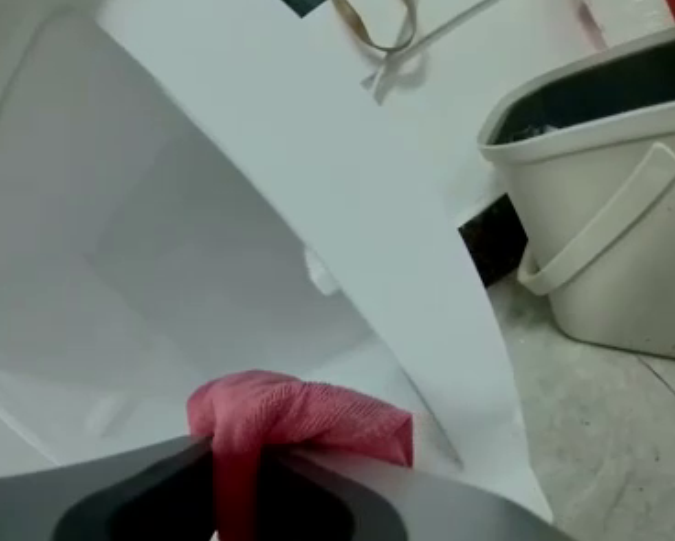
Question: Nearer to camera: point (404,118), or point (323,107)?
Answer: The closer one is point (323,107).

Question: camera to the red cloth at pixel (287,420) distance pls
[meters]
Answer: I'd estimate 0.089 meters.

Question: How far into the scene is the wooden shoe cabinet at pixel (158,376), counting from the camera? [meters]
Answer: This photo doesn't show any wooden shoe cabinet.

